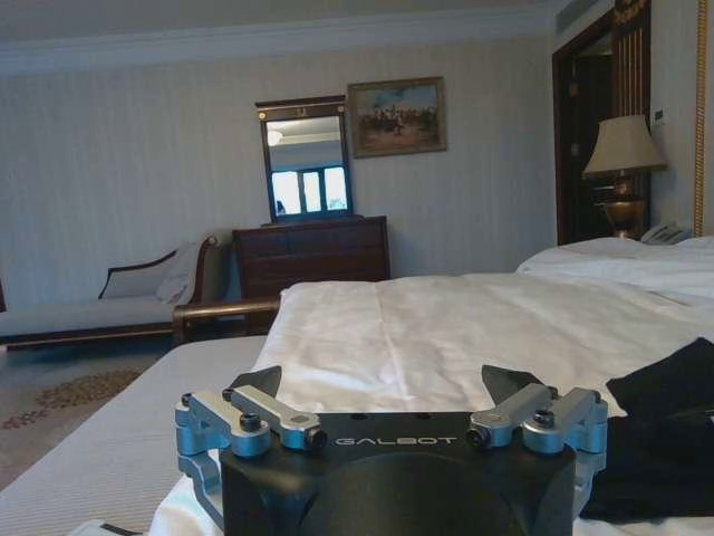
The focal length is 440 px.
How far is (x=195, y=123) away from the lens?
3626 millimetres

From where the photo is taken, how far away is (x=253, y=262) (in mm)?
3314

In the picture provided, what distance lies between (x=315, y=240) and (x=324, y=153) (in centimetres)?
84.4

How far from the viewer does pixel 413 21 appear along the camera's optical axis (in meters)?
3.61

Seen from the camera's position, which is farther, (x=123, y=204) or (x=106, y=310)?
(x=123, y=204)

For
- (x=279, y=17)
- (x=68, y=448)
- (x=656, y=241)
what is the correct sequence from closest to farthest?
(x=68, y=448), (x=656, y=241), (x=279, y=17)

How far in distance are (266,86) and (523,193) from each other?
237.7 cm

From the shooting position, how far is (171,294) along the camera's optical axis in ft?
10.59

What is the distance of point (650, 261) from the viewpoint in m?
1.27

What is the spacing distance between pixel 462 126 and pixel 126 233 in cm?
300.0

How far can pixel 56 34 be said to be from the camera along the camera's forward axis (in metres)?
3.31

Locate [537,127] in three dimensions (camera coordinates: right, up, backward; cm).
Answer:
(153.7, 126.1, -379.6)

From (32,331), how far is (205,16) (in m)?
2.60

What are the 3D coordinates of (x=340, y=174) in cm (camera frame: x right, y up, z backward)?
(-15.8, 83.4, -372.2)

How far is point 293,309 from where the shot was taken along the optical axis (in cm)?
145.4

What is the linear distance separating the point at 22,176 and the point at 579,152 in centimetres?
464.1

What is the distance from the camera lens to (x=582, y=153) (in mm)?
3664

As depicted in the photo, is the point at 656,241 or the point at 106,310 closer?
the point at 656,241

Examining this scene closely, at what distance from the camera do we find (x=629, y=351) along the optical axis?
31.70 inches

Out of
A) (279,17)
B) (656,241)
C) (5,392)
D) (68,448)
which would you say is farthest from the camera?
(279,17)

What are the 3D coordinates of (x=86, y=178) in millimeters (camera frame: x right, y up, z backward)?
(-2282, 798, -3650)

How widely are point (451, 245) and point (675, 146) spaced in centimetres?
178.1

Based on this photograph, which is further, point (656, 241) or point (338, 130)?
point (338, 130)
